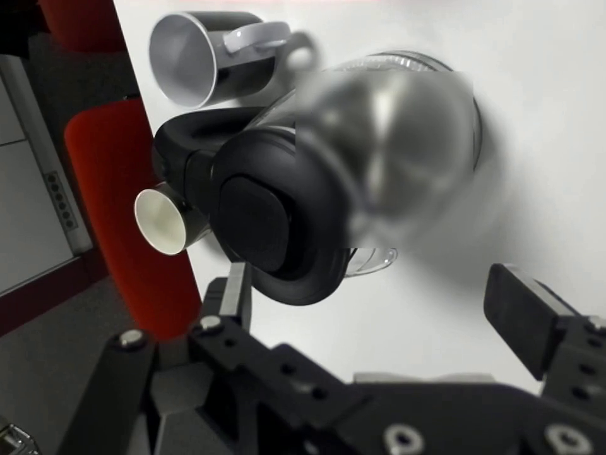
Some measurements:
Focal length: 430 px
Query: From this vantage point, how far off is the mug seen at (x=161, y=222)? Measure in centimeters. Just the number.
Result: 56.8
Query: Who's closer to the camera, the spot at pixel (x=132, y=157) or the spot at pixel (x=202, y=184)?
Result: spot at pixel (x=202, y=184)
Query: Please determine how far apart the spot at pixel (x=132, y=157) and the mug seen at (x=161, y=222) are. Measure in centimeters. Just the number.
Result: 20.2
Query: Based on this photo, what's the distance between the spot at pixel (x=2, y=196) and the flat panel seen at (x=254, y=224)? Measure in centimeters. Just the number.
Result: 201.5
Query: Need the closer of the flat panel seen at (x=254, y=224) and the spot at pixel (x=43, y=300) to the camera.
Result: flat panel seen at (x=254, y=224)
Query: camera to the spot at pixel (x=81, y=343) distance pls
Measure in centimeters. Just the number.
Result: 267.6
